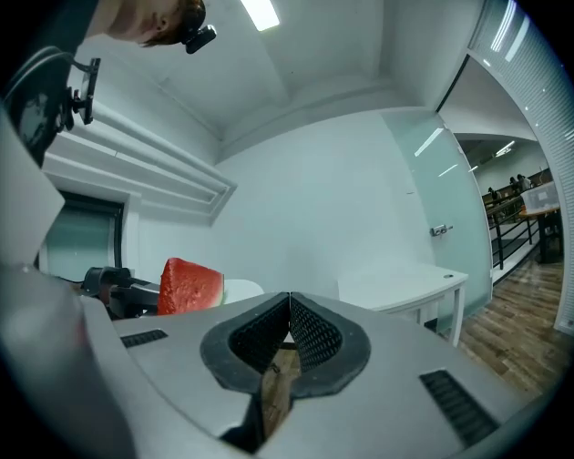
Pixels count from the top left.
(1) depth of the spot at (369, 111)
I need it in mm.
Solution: 1136 millimeters.
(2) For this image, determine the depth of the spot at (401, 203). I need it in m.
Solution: 1.020 meters.
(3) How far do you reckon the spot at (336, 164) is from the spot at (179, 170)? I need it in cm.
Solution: 154.6 centimeters.
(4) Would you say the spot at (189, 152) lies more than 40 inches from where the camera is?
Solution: Yes.
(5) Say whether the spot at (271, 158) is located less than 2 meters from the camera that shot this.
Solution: Yes.
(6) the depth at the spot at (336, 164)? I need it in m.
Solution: 1.240 meters.
